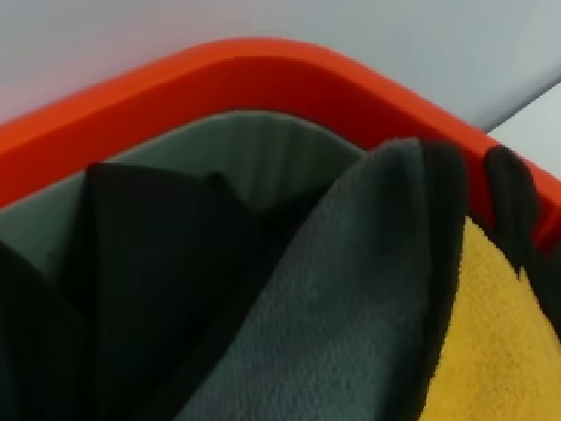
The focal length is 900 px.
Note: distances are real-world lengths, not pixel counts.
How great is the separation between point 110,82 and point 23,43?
36 mm

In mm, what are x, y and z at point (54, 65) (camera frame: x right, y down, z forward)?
(-62, -40, 245)

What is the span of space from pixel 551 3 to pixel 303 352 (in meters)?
0.378

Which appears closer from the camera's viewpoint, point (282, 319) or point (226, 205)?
point (282, 319)

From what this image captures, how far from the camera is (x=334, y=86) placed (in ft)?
0.904

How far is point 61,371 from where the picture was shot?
23.0 centimetres

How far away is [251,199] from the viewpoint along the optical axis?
305mm

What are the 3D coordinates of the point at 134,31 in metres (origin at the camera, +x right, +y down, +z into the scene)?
(-0.042, -0.052, 0.261)

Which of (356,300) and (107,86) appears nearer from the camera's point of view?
(356,300)

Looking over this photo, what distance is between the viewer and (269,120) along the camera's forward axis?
28.9cm

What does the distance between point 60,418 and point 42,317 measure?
0.094 ft

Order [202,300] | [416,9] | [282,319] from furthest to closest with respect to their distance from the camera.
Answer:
[416,9], [202,300], [282,319]

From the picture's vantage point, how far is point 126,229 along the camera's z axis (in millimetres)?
253

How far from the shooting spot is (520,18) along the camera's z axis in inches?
19.28

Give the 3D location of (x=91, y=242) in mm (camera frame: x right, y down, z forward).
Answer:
(-54, 9, 257)

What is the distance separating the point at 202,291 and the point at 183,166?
0.166 feet

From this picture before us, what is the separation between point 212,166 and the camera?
29.3 centimetres

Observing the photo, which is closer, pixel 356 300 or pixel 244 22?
pixel 356 300

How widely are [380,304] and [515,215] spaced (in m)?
0.058

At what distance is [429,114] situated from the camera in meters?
0.263

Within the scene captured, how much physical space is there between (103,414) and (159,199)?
7.1 cm

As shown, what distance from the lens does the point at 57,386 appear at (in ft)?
0.745

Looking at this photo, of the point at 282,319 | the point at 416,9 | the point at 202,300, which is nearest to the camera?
the point at 282,319
